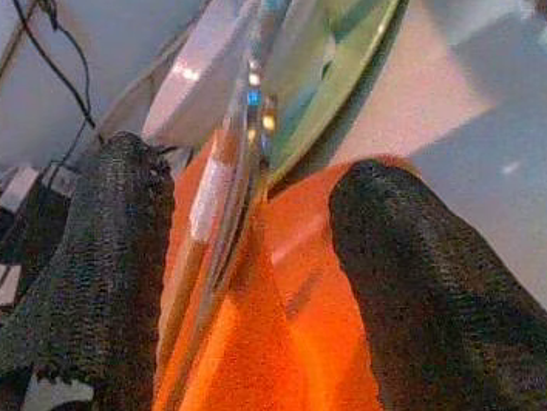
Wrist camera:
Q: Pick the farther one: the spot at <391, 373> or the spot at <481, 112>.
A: the spot at <481, 112>
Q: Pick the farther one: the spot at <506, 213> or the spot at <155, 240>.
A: the spot at <506, 213>
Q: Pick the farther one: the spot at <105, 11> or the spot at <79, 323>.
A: the spot at <105, 11>
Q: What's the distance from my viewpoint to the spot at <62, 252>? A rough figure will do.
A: 7 cm
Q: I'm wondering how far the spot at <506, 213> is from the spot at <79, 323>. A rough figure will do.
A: 14 cm
